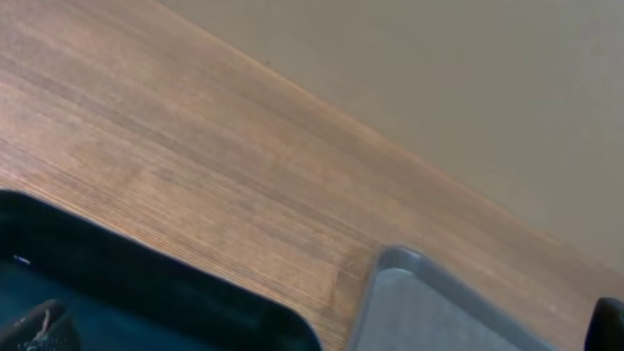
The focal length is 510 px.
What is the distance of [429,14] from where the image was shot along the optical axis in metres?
0.550

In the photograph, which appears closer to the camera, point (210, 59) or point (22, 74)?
point (22, 74)

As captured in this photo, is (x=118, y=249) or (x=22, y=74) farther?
(x=22, y=74)

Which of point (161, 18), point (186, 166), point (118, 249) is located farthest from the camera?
point (161, 18)

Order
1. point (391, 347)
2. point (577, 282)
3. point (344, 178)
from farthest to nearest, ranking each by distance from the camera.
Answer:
point (577, 282) > point (344, 178) > point (391, 347)

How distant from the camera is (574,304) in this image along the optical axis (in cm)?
56.4

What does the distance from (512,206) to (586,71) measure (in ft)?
0.653

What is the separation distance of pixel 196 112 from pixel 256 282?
183 millimetres

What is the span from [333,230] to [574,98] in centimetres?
35.1

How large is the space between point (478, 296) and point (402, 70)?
0.899ft

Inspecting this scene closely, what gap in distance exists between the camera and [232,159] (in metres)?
0.432

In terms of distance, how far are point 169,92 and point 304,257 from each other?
19.5cm

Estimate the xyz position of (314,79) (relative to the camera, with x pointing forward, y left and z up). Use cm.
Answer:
(60.8, -0.3, 11.5)

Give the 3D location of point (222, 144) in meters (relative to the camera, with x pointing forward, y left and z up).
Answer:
(0.441, 0.076, 0.027)

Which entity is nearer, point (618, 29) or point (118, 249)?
point (118, 249)

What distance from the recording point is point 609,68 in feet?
1.822

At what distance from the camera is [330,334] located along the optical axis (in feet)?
1.123

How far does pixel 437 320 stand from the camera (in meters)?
0.410

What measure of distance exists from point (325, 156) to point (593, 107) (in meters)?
0.329

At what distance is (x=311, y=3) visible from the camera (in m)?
0.560

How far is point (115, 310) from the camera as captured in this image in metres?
0.271

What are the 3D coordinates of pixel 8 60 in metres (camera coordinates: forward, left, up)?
(0.378, 0.222, 0.085)

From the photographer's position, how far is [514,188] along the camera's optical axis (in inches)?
25.79
